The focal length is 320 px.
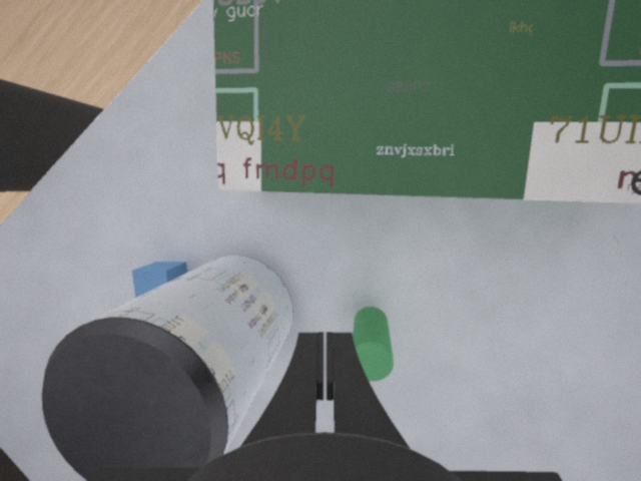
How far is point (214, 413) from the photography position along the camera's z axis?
0.110m

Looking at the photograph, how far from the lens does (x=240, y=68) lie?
140 millimetres

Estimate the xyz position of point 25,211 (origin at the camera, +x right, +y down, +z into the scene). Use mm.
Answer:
(-213, -21, 234)

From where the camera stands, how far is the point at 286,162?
14.4 centimetres

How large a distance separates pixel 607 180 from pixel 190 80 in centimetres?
22.0

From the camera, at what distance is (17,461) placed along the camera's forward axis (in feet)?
0.907

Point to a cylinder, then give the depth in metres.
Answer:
[373, 343], 0.161 metres

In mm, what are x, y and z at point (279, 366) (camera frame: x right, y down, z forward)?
(-28, 88, 225)

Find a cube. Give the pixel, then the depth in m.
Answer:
(156, 276), 0.201 m

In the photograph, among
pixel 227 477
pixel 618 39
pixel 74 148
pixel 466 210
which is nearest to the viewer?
pixel 227 477

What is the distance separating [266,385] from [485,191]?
18.8 centimetres

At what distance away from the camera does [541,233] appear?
0.187m

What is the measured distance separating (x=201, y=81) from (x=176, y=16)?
800 millimetres

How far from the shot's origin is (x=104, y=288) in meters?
0.235

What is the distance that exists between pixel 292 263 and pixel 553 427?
0.642 feet

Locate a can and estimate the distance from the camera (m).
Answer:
[167, 369], 0.108 m

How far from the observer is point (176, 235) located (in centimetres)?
22.0

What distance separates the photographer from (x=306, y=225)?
0.206 meters

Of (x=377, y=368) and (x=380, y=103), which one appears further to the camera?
(x=377, y=368)

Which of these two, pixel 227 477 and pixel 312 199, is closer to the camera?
pixel 227 477

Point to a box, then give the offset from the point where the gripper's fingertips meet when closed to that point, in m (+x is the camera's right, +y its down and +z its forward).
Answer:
[431,98], offset (0.043, -0.092, 0.018)
